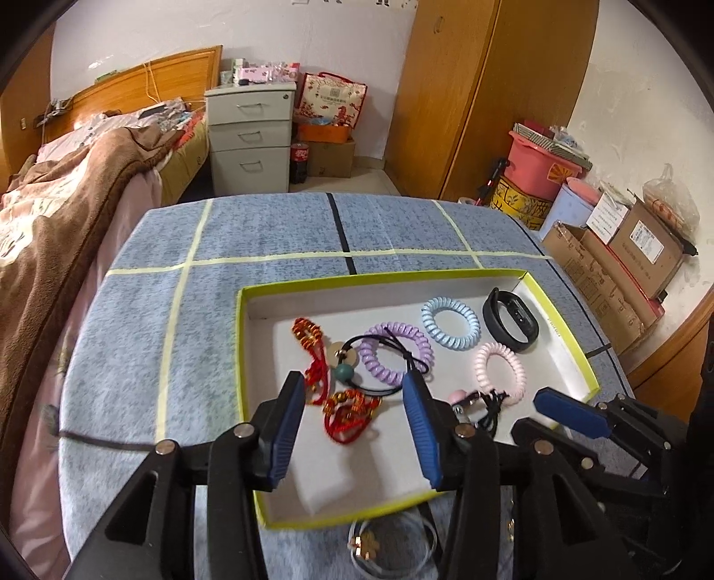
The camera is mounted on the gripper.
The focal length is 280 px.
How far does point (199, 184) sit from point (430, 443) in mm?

about 1416 millimeters

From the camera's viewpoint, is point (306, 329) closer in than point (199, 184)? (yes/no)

yes

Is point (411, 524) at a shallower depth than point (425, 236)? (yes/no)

yes

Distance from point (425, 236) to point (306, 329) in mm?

about 191 millimeters

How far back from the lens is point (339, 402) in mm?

about 154 millimeters

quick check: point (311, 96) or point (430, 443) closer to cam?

point (430, 443)

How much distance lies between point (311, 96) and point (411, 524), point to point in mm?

about 1611 millimeters

